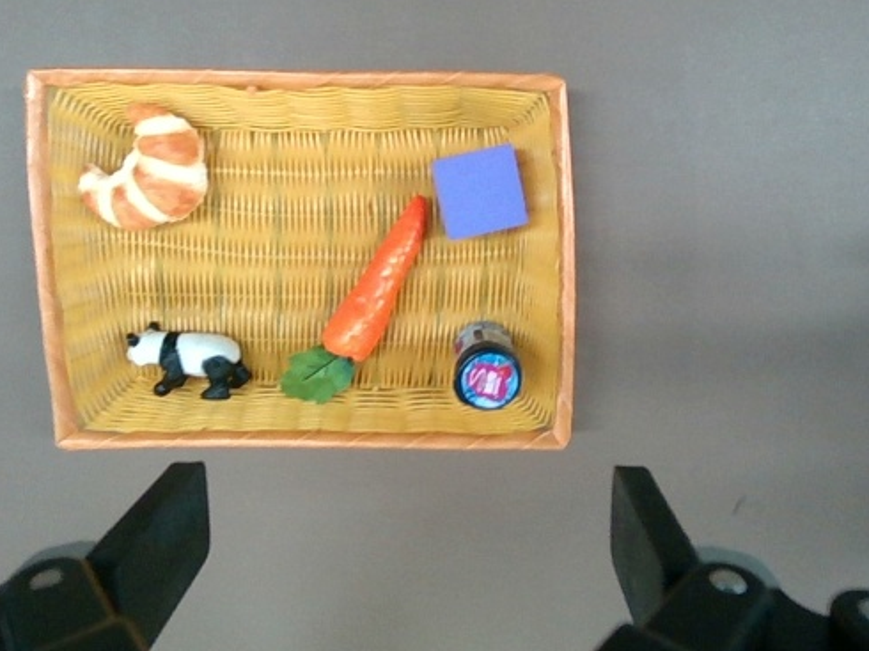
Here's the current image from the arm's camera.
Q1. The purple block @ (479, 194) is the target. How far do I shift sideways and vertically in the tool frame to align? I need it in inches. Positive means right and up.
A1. (1.2, 2.8)

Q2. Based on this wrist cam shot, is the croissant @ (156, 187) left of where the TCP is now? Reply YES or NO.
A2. YES

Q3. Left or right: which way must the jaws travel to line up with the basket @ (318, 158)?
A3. left

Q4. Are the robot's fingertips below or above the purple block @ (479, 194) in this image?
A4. below

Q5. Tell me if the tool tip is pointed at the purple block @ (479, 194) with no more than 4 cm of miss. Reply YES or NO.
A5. NO

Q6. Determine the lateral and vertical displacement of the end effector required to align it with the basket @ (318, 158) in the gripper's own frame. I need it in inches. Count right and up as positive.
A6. (-3.9, 3.9)

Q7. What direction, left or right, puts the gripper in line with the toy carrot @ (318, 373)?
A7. left

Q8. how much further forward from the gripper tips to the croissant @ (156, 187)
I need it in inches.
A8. 13.9

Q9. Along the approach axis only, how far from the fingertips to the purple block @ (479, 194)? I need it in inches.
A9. 13.7

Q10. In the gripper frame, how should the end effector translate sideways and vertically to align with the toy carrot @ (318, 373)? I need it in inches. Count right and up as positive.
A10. (-3.8, -2.7)

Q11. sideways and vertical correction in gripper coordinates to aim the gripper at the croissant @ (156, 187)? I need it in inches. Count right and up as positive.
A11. (-8.3, 3.0)

